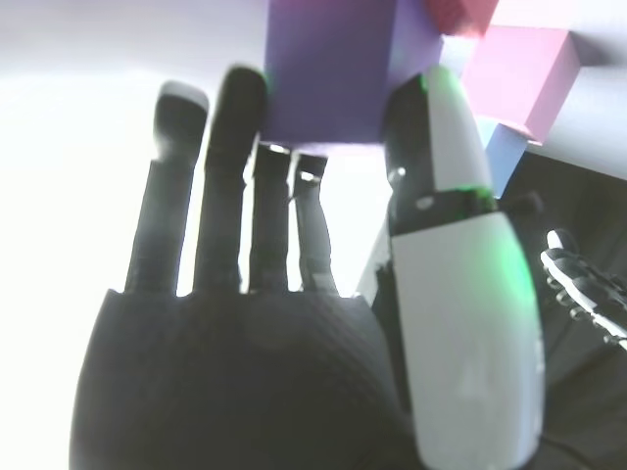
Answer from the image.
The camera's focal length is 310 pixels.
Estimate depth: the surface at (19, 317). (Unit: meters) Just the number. 0.241
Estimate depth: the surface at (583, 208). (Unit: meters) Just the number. 0.689
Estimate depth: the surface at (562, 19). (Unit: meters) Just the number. 0.193
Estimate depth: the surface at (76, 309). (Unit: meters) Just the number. 0.275
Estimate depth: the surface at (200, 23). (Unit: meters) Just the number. 0.244
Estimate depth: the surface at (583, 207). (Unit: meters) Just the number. 0.689
